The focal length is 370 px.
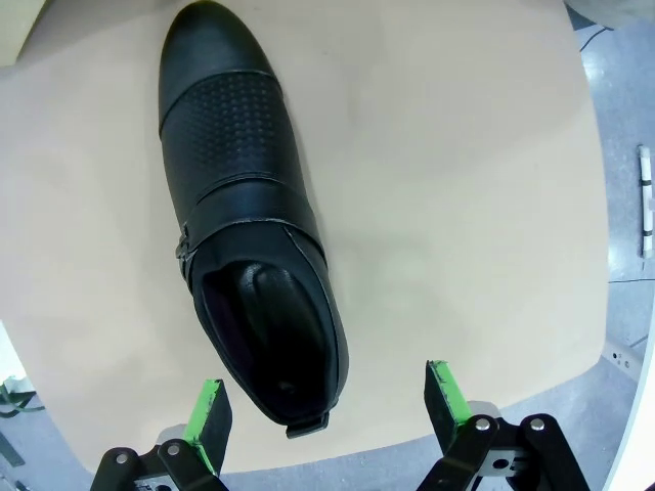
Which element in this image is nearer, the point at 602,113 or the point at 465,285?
the point at 465,285

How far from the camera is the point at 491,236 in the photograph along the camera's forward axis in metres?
0.268

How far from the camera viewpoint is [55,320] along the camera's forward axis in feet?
0.895

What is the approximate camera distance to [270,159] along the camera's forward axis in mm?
184

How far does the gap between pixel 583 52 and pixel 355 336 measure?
4.758ft

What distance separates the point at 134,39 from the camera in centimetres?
22.1

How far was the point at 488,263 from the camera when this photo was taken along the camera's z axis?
0.273 meters

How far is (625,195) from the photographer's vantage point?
1.148 m

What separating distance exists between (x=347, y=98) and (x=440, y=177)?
0.086 metres

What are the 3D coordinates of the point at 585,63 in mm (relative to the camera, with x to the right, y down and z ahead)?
(972, -710, 1027)

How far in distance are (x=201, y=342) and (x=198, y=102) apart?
0.181 meters

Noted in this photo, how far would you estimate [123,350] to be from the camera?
28.0 cm

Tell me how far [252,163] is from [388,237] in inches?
4.84

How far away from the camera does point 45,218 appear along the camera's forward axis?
0.251 metres

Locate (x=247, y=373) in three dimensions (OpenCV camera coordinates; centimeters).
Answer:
(-4.1, 6.3, 18.4)

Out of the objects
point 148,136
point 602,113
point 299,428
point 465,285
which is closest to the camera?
point 299,428

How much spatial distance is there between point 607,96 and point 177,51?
1.535m

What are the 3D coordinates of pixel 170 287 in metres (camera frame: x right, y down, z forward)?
(-0.120, 0.027, 0.269)

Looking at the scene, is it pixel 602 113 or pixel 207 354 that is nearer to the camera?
pixel 207 354

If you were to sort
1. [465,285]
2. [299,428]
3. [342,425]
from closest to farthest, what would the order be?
[299,428]
[465,285]
[342,425]

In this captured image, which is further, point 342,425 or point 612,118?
point 612,118

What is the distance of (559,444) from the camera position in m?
0.077

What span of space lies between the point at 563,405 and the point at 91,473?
1738mm
